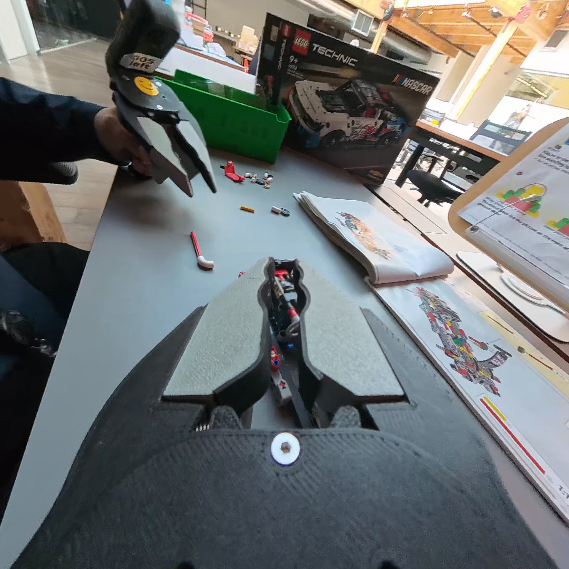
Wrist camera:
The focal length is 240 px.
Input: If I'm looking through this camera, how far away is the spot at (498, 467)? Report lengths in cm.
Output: 20.0
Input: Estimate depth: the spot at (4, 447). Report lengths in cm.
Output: 17.7
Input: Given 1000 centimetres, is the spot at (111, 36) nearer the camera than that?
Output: Yes
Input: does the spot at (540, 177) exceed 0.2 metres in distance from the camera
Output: Yes
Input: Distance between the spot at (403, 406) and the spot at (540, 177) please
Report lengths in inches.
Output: 21.3
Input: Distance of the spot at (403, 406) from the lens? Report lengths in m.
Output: 0.062
